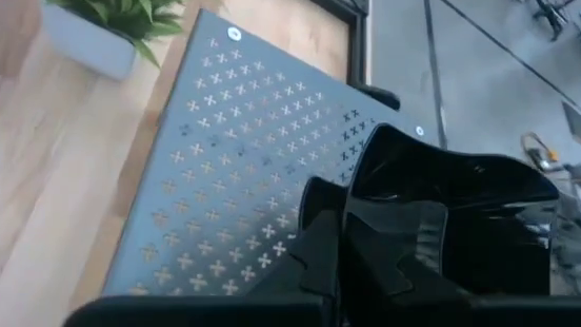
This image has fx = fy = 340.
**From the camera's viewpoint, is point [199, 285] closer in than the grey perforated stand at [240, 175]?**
yes

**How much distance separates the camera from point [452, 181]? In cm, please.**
roughly 13 centimeters

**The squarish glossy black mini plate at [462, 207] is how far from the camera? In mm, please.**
roughly 138 millimeters

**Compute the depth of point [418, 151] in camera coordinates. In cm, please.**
roughly 13 centimeters

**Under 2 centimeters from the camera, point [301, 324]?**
no

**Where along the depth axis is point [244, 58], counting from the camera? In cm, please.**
roughly 22 centimeters

